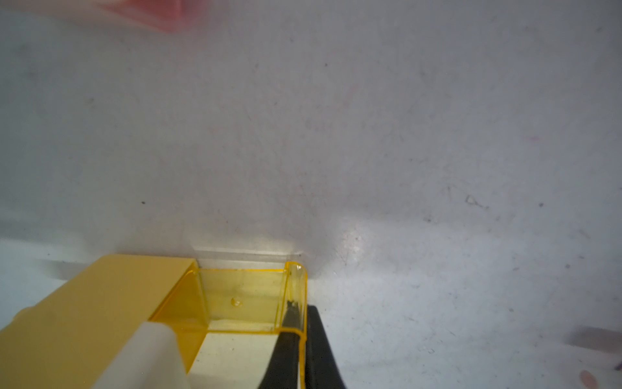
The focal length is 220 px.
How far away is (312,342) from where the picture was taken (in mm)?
72

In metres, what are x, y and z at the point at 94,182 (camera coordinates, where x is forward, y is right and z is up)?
(0.095, -0.091, 0.005)

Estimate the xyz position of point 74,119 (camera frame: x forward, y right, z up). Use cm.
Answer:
(8.5, -9.0, 2.8)

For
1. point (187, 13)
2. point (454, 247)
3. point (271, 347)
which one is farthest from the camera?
point (271, 347)

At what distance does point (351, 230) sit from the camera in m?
0.097

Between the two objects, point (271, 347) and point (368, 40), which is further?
point (271, 347)

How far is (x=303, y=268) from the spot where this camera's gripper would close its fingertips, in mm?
20

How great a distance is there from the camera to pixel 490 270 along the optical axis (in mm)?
98

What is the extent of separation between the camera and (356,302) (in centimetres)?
11.1

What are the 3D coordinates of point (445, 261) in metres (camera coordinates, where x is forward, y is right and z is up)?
(0.098, 0.064, -0.028)

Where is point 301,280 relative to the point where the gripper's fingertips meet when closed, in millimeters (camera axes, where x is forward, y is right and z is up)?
(9, -1, 13)

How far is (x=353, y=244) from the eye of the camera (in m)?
0.099

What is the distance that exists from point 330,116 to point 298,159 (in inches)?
0.75

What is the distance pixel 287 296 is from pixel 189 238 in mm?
53

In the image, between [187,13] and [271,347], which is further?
[271,347]

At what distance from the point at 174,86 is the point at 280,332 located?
0.091 metres

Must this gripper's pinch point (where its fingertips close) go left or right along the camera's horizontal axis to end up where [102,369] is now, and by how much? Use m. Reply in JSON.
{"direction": "left", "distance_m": 0.059}

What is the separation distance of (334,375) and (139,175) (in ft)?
0.329

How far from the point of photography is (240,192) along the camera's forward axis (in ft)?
0.304

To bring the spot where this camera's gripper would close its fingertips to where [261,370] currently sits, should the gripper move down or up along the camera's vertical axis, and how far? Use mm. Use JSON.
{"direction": "down", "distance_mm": 52}

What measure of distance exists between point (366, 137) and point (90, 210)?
126 millimetres

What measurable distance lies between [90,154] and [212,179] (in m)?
0.051

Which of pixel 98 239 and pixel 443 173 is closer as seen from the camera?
pixel 443 173

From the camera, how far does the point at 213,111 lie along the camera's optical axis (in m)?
0.081

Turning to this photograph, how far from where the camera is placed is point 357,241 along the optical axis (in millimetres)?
98

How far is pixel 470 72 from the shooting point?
2.83 inches

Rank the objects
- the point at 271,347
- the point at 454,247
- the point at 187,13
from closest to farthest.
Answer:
the point at 187,13, the point at 454,247, the point at 271,347
